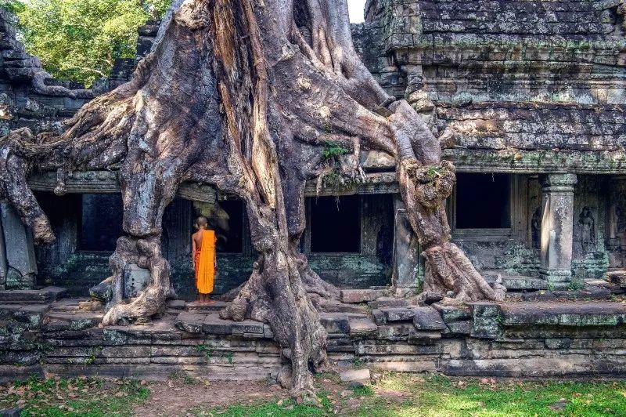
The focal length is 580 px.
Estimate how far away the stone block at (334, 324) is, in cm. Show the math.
Edge pixels: (320, 320), (348, 320)
Physical size: about 34.1 cm
Size in the image = 348 - 320 = 28 px
Distance = focal length * physical size / size in the image = 580 * 34.1 / 28 = 706.4 cm
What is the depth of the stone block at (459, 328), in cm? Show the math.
Edge pixels: (446, 324), (471, 323)
Physical size: about 30.3 cm
Size in the image = sqrt((471 - 446)^2 + (324 - 323)^2) = 25 px
Distance = focal length * physical size / size in the image = 580 * 30.3 / 25 = 703.0 cm
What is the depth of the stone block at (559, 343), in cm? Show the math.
Edge pixels: (544, 343), (570, 343)
Physical size: about 31.7 cm
Size in the image = 570 - 544 = 26 px
Distance = focal length * physical size / size in the image = 580 * 31.7 / 26 = 707.2 cm
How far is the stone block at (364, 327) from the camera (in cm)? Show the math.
Edge pixels: (348, 327), (377, 327)
Physical size: about 34.3 cm
Size in the image = 377 - 348 = 29 px
Distance = focal length * physical size / size in the image = 580 * 34.3 / 29 = 686.0 cm
